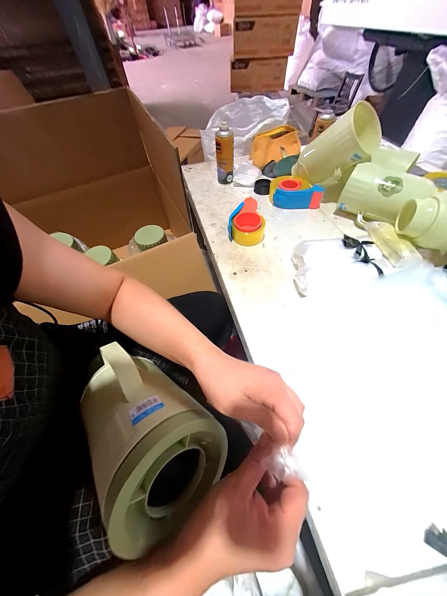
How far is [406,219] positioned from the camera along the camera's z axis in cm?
49.2

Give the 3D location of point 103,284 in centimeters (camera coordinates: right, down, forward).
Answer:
(-17.8, -1.9, 30.5)

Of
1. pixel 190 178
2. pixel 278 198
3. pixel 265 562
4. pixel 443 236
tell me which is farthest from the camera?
pixel 190 178

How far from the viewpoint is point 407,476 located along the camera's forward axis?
320mm

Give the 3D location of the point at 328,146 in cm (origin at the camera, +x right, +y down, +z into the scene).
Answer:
(31.9, -45.8, 62.3)

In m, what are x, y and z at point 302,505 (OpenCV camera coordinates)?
(0.072, 0.188, 0.187)

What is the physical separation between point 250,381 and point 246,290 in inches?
12.72

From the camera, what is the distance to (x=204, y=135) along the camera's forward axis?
887mm

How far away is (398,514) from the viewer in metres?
0.298

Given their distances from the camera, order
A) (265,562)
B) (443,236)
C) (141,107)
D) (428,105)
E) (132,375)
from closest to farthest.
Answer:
(265,562) < (132,375) < (443,236) < (141,107) < (428,105)

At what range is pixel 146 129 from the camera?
57.9 centimetres

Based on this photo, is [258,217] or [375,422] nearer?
[375,422]

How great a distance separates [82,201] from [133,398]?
0.805m

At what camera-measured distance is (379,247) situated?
529 mm

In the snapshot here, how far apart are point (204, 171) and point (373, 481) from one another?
104.0 centimetres

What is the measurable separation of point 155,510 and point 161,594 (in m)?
0.053

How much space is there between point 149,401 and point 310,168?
82.0 cm

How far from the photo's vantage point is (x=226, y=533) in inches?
6.97

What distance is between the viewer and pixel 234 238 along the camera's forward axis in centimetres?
62.4

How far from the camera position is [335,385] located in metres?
0.412

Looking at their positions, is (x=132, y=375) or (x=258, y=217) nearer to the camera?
(x=132, y=375)

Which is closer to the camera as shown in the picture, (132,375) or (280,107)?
(132,375)

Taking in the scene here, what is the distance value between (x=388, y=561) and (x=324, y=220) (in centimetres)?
72.2
